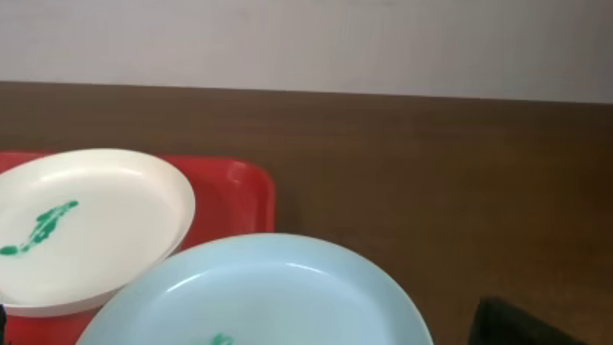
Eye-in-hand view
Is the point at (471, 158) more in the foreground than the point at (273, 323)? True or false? False.
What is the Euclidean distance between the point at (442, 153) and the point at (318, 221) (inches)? Around 6.8 inches.
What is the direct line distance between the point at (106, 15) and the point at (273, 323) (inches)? Around 18.0 inches.
